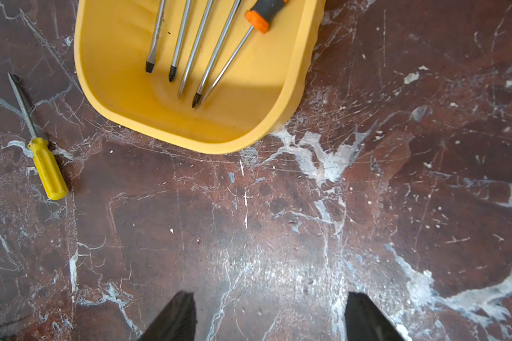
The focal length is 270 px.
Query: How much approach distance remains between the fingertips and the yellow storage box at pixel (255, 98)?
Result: 141 mm.
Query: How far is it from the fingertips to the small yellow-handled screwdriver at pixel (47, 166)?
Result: 298 mm.
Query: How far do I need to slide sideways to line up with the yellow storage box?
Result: Left 12 mm.
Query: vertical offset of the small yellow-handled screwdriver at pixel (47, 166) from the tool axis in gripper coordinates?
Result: Down 52 mm.
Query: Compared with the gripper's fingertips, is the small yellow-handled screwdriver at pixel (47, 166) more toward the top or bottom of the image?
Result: Top.
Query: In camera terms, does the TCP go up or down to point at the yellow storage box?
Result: Up.
